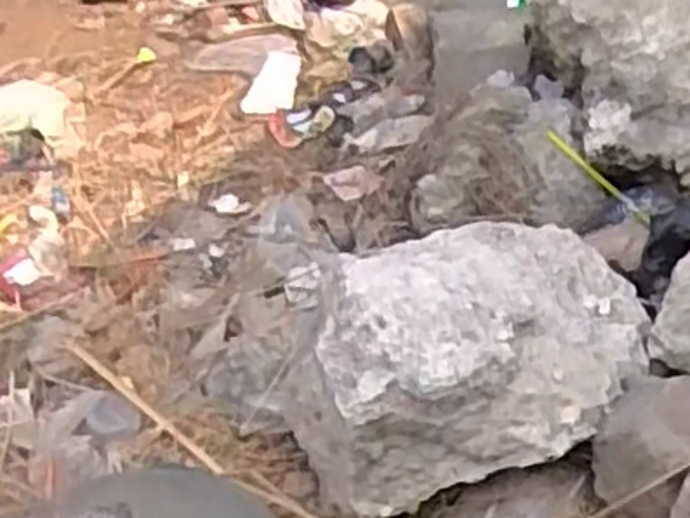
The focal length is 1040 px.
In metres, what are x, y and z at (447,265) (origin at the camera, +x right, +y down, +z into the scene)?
(0.097, 0.006, 0.972)

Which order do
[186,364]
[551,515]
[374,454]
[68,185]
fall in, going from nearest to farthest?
[374,454], [551,515], [186,364], [68,185]

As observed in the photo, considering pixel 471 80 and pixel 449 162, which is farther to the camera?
pixel 471 80

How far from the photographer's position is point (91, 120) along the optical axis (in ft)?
5.083

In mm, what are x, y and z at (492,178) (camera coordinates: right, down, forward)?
(170, -93, 1188)

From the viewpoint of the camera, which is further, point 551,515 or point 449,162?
point 449,162

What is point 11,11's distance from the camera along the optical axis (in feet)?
5.629

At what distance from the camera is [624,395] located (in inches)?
36.72

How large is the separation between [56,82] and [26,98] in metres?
0.100

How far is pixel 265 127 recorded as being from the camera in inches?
57.74

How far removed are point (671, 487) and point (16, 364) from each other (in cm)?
69.0

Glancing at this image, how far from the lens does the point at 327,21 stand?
164.9 centimetres

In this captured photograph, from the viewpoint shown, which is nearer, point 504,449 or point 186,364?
point 504,449

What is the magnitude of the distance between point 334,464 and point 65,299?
1.459 feet

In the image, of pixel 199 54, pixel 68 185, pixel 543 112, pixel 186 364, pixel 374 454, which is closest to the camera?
pixel 374 454

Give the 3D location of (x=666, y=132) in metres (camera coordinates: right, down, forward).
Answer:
(0.362, -0.142, 1.151)

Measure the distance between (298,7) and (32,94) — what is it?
1.414ft

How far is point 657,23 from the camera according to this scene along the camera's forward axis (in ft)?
3.880

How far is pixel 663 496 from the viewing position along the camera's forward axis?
0.891 metres

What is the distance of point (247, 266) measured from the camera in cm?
124.6

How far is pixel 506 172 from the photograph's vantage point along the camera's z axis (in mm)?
1191

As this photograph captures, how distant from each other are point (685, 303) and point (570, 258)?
0.406 ft

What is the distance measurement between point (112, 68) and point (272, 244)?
1.579 ft
